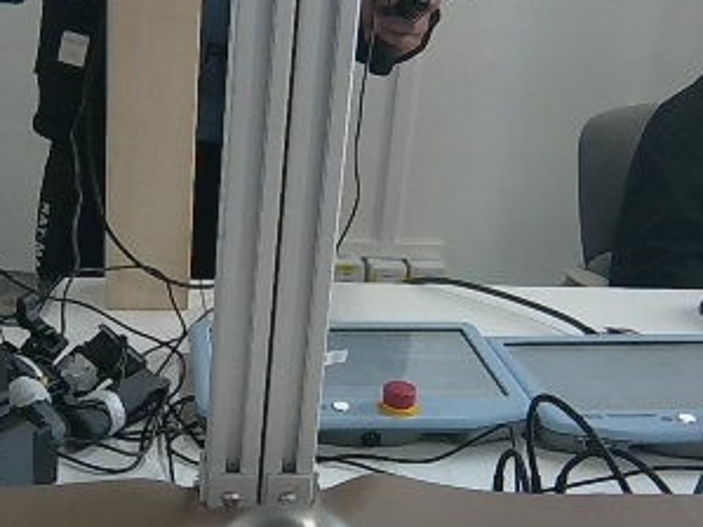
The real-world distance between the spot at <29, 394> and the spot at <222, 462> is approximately 9.3 in.
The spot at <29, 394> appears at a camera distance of 30.9 in.
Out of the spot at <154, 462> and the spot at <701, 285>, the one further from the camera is the spot at <701, 285>.
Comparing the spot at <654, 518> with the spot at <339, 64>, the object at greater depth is the spot at <654, 518>.
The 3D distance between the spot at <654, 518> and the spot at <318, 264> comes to 10.4 in.
